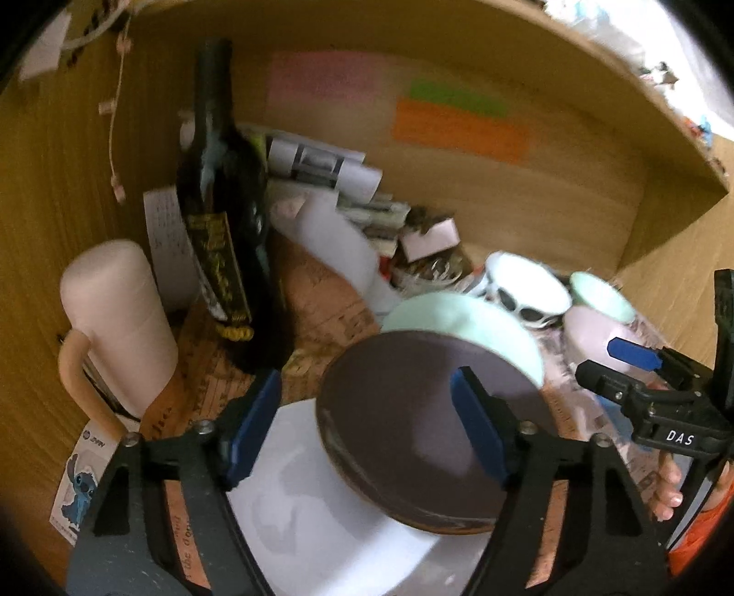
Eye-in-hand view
The distance between the lens and the surface at 241,187 is 0.17 m.
By my estimate, the surface at 460,165 is 0.36 m from the camera.
Of the pair the surface at 601,269 and the surface at 514,150, the one farther out is the surface at 601,269.
The surface at 392,213 sits 0.30 m from the camera.
Of the surface at 258,412 and the surface at 426,65, the shallower in depth is the surface at 258,412.
